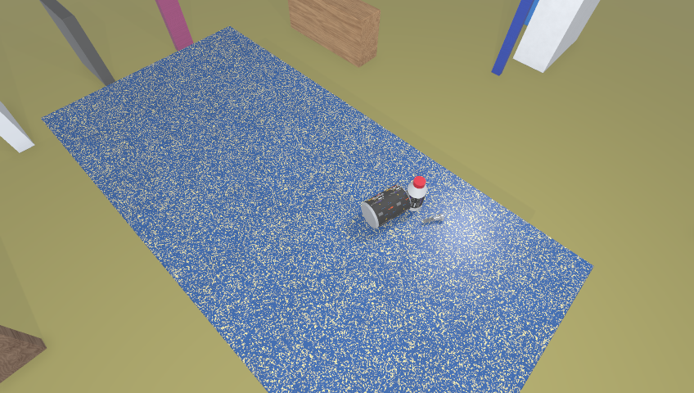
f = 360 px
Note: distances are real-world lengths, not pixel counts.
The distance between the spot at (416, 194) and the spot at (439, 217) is 4in.
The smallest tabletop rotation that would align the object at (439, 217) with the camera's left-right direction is 15°.
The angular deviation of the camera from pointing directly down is 34°.
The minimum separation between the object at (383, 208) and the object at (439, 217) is 2in.
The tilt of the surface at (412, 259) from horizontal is 0°.
